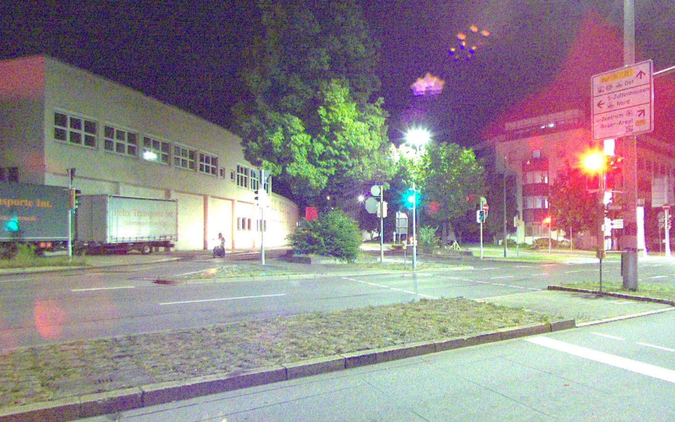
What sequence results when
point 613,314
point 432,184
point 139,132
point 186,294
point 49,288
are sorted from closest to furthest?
1. point 613,314
2. point 186,294
3. point 49,288
4. point 139,132
5. point 432,184

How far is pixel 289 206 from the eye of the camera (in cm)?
7757

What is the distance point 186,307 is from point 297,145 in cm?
1515

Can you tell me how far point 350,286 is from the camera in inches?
486

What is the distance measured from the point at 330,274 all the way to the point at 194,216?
2929 cm

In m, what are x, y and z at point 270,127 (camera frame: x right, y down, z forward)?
(-3.55, -4.21, 24.68)

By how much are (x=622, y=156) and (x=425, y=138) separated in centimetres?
5082

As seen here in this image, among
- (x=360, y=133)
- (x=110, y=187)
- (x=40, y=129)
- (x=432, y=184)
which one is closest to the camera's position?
(x=360, y=133)

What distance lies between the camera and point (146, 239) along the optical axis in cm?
3126

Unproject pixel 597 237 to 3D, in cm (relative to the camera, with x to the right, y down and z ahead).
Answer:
(3809, 381, 6738)

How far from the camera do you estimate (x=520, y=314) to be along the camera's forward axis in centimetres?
756

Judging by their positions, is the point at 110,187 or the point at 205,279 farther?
the point at 110,187

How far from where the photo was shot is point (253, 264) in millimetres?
19825

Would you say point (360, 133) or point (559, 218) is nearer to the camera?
point (360, 133)

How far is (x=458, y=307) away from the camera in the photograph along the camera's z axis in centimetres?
794

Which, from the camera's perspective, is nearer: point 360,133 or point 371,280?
point 371,280

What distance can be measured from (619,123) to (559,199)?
183 feet

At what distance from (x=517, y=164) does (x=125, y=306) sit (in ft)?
232

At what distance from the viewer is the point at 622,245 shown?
3683 centimetres

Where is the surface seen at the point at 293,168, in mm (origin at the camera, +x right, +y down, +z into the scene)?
(-2069, -1927, 22087)

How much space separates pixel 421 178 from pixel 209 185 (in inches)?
779

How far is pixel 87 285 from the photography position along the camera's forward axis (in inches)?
461

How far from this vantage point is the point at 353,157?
75.4 ft
